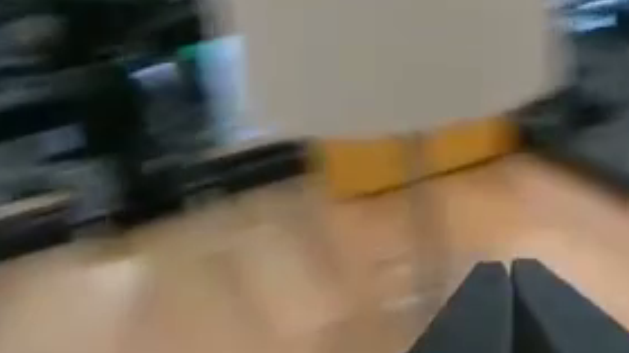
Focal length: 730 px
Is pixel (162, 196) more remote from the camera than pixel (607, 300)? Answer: Yes
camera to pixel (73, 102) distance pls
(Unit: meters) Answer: 0.729
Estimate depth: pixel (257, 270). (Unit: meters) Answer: 0.601
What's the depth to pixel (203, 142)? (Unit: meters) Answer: 0.830
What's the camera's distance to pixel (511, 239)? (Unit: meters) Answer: 0.551
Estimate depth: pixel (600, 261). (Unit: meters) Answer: 0.489
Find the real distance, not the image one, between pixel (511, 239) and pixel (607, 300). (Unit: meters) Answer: 0.117
